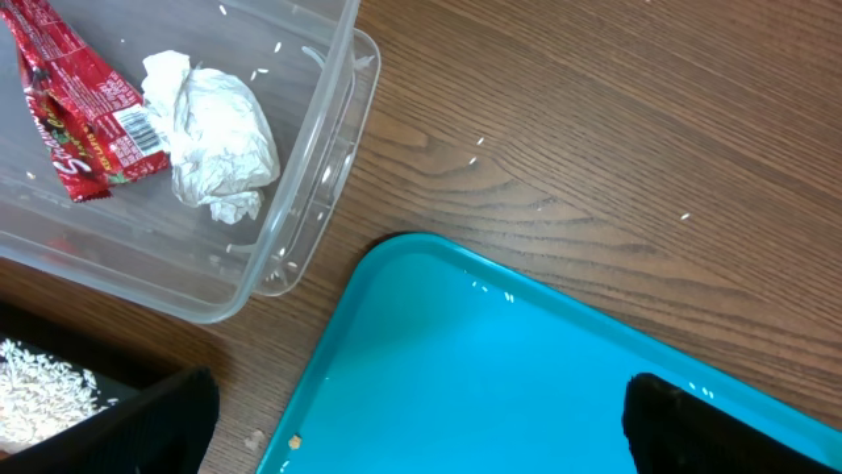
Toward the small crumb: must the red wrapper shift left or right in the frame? Right.
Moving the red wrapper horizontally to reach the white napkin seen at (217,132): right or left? Right.
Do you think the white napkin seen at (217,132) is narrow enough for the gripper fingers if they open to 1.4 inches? No.
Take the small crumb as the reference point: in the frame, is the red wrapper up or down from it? Up.
